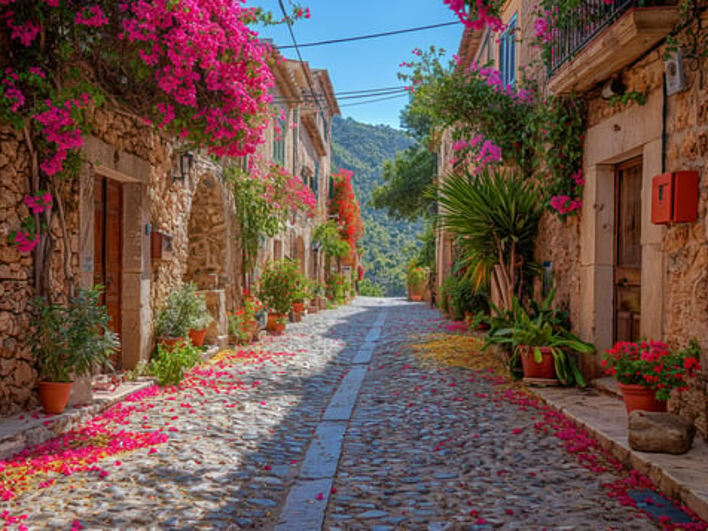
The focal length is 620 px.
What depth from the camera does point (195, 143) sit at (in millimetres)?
6148

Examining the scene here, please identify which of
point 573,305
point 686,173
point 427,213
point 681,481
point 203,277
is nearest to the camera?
point 681,481

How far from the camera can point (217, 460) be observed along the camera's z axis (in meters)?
4.08

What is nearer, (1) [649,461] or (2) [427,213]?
(1) [649,461]

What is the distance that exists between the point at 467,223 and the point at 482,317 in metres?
1.42

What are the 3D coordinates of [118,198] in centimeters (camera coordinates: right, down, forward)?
(-268, -76, 686)

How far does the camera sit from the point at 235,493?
3.51 meters

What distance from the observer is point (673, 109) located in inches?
193

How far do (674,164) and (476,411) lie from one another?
2.55 metres

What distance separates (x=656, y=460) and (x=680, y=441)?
244 millimetres

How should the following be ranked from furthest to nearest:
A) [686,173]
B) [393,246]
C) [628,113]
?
1. [393,246]
2. [628,113]
3. [686,173]

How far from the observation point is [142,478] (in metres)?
3.61

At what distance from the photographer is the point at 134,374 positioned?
256 inches

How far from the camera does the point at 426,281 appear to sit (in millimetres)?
27565

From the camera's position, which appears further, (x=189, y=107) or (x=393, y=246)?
(x=393, y=246)

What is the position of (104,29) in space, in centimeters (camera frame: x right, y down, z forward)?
(-204, -194, 493)

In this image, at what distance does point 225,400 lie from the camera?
19.2 ft

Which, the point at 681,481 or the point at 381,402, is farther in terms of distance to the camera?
the point at 381,402

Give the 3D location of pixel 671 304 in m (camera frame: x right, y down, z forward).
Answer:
(2.38, 0.29, 4.88)

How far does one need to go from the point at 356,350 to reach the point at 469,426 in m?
4.89

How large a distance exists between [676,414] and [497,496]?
1745 mm

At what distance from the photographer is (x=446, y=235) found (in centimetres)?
1747

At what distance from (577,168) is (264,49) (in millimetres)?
3541
